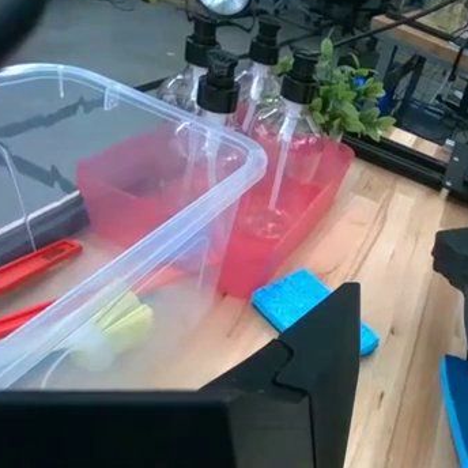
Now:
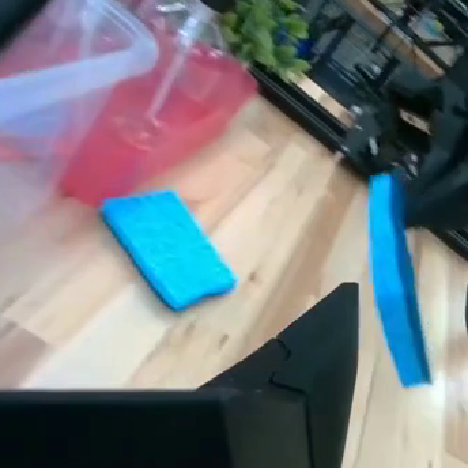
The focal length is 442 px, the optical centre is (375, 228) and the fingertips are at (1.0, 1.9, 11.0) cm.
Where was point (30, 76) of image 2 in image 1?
[181, 213]
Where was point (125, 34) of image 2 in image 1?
[239, 151]
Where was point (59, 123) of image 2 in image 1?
[207, 240]
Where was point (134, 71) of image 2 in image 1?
[253, 179]
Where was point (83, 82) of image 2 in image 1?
[218, 203]
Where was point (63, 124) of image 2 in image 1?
[210, 240]
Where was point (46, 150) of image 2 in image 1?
[202, 264]
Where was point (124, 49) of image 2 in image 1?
[241, 165]
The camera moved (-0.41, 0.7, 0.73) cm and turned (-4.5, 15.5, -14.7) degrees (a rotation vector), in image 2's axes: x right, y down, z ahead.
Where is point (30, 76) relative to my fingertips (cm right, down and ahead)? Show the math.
Same point in image 1: (181, 213)
Lens distortion: small
With the camera's turn undone = (181, 213) rotated by (4.5, -15.5, 14.7) degrees = (31, 97)
Disparity in y = 97 - 76 = 21 px
Pixels from centre = 97 - 228 = -131 px
Depth = (focal length * move down - pixels from centre * move ahead) / disparity = (442 * 0.7 - (-131) * 0.73) / 21 = (309.4 - (-95.63)) / 21 = 405.03 / 21 = 19.3 cm
Right of the camera ≈ -15.3 cm
Down from the camera ≈ -6.7 cm
Offset = (right, down, depth) - fingertips = (-15.3, -6.7, 19.3) - (1.0, 1.9, 11.0) = (-16.3, -8.6, 8.3) cm
Would the fingertips close on that exact spot? no
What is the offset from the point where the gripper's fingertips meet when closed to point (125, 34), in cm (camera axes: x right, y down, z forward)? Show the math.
Same point in image 1: (239, 151)
Lens distortion: small, but there's too little parallax to triangulate reliably
Depth ≈ 26.7 cm
Right of the camera ≈ -15.3 cm
Down from the camera ≈ -11.9 cm
Offset = (right, down, depth) - fingertips = (-15.3, -11.9, 26.7) - (1.0, 1.9, 11.0) = (-16.3, -13.8, 15.7) cm
Would the fingertips close on that exact spot? no
